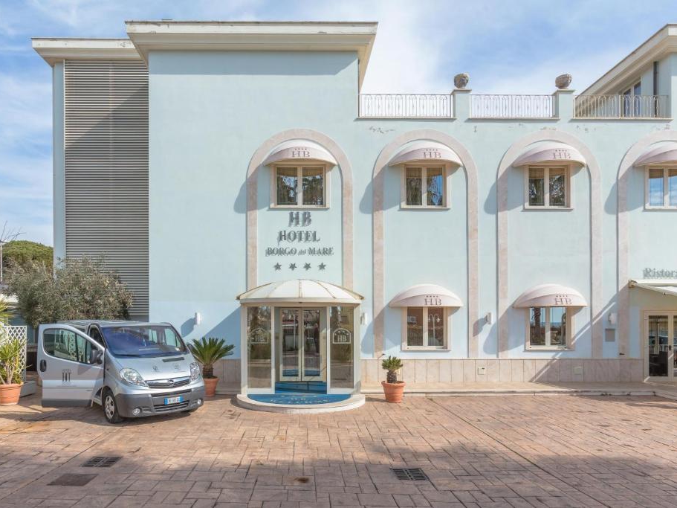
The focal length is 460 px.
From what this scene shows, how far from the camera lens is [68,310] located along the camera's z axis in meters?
13.8

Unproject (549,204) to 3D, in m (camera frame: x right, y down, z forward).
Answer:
(6.74, -1.57, 14.69)

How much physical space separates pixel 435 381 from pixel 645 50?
42.3 feet

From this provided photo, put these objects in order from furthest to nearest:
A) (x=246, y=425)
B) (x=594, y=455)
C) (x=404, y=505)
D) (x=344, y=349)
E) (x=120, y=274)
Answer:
(x=120, y=274) > (x=344, y=349) > (x=246, y=425) > (x=594, y=455) > (x=404, y=505)

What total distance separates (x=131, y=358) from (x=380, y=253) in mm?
7546

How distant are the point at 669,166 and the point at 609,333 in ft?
18.6

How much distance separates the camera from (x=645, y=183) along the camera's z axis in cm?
1463

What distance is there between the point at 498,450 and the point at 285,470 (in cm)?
387

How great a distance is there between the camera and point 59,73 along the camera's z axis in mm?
17108

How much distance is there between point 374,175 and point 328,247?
8.72ft

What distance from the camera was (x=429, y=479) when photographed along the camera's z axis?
7004 mm

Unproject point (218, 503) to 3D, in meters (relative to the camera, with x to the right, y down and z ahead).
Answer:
(-1.58, 3.29, 6.09)

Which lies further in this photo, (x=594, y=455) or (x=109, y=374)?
(x=109, y=374)

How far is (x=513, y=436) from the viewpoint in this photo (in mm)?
9191

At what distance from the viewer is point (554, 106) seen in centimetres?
1497

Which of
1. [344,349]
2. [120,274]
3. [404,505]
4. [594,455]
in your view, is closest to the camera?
[404,505]

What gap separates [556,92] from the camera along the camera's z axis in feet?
48.9

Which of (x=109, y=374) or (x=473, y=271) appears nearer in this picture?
(x=109, y=374)

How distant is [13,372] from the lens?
12.2 meters

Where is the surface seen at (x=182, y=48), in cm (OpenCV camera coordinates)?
(-489, -643, 1451)

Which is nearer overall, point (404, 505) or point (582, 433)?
point (404, 505)

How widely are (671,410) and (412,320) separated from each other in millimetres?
6921

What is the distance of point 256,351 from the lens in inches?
498
